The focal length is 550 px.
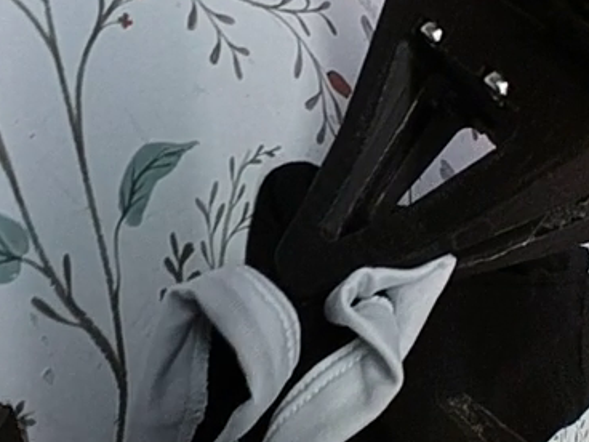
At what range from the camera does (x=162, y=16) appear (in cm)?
13.6

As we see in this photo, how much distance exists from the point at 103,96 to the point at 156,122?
15mm

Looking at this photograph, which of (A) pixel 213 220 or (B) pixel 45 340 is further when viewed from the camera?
(A) pixel 213 220

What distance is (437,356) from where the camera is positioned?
16.2 centimetres

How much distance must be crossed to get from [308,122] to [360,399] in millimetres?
89

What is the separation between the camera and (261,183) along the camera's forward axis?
5.81 inches

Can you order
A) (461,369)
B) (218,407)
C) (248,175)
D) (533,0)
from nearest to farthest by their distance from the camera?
(533,0), (218,407), (248,175), (461,369)

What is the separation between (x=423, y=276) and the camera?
0.353ft

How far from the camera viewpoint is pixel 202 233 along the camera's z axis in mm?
133

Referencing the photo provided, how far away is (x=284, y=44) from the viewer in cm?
16.3

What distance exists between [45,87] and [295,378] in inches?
3.33

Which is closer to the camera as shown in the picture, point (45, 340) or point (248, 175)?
point (45, 340)

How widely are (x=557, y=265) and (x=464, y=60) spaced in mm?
151

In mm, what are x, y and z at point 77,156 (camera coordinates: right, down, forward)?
(-48, -14, 114)

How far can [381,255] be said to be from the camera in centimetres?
11.0

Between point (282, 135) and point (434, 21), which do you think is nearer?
point (434, 21)

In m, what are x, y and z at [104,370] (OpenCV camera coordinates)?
(-0.040, 0.033, 0.111)

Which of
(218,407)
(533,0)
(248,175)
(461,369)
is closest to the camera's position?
(533,0)

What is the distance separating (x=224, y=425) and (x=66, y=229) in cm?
5.5

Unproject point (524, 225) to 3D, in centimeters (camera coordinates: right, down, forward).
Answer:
(5.0, 0.2, 11.1)

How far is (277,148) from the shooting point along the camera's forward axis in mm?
154

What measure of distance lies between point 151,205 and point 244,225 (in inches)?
1.06

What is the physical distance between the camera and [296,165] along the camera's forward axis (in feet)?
0.509
